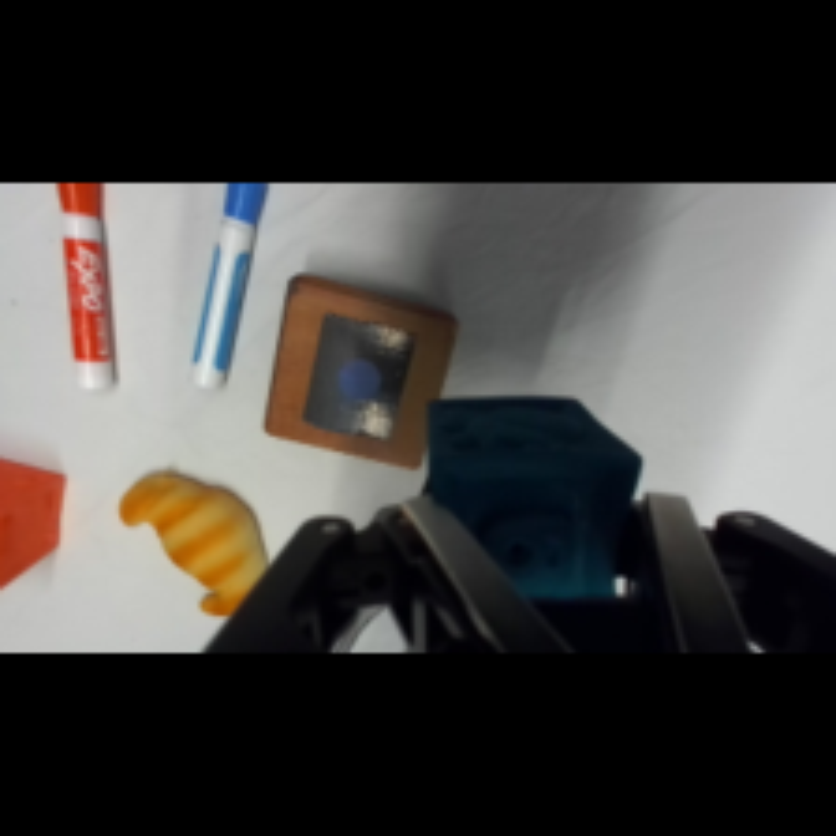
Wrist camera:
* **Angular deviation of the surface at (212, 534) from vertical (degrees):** 72 deg
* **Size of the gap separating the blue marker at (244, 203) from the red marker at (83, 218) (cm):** 5.0 cm
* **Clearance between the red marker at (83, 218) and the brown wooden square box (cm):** 9.9 cm
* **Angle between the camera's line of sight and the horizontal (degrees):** 75 deg
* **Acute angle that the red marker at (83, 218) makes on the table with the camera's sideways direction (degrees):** 85 deg
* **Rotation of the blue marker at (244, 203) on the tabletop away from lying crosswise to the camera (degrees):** 71 deg
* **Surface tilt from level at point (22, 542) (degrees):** 89 deg
